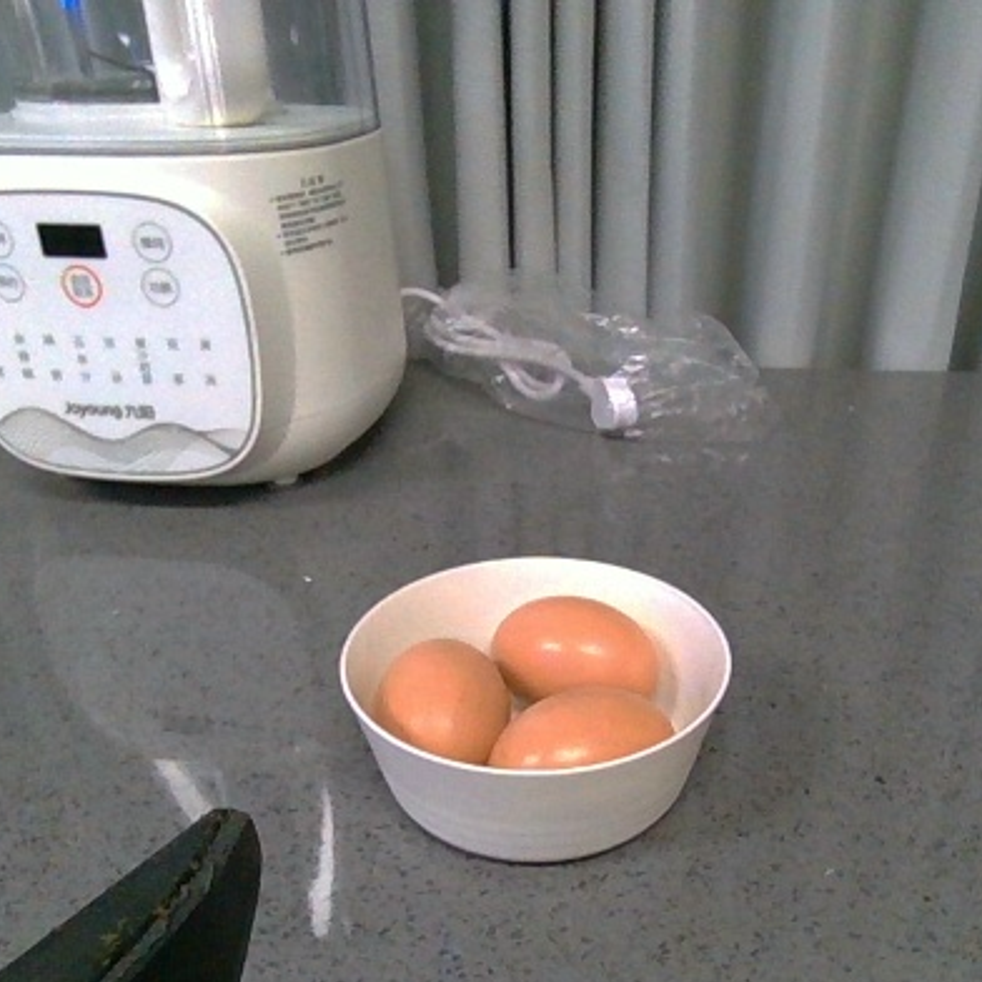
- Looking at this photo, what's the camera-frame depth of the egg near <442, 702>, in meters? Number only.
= 0.299
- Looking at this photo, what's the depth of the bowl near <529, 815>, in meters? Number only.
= 0.273
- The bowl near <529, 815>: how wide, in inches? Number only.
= 4.3
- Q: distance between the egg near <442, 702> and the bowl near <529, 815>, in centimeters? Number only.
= 4.7
